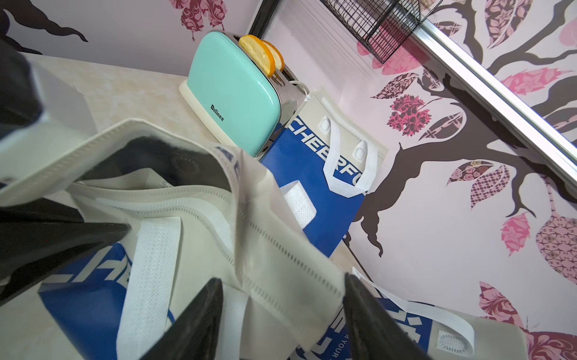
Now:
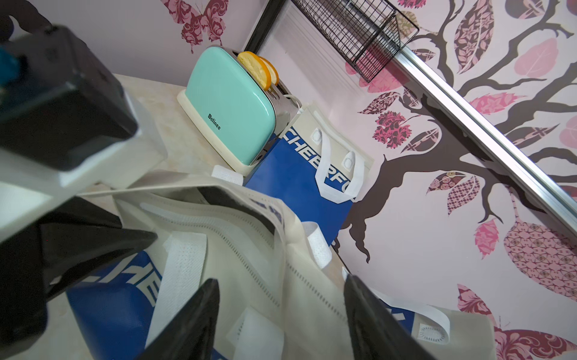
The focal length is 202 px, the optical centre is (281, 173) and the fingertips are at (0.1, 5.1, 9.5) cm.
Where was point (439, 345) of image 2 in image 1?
[462, 357]
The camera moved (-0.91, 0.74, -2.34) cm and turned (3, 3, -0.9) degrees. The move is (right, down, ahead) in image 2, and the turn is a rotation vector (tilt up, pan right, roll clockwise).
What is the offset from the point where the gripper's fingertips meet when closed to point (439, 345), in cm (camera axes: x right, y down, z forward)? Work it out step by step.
In image 1: (462, 357)
Lens distortion: small
With the camera's turn undone = (462, 357) rotated by (-3, -3, 0.9) degrees = (449, 371)
Disparity in y = 371 − 345 = 26 px
Pixels from centre = 371 − 173 = 198 px
Depth = (focal length × move down − pixels from centre × move ahead) ÷ disparity = (202 × 0.74 − 198 × (-2.34)) ÷ 26 = (149.48 − (-463.32)) ÷ 26 = 612.8 ÷ 26 = 23.6 cm
Right of the camera ≈ 18.5 cm
Down from the camera ≈ 18.8 cm
From the fingertips = (right, down, depth) − fingertips = (18.5, 18.8, 23.6) − (0.1, 5.1, 9.5) = (18.4, 13.7, 14.1) cm
Would the fingertips close on that exact spot? no
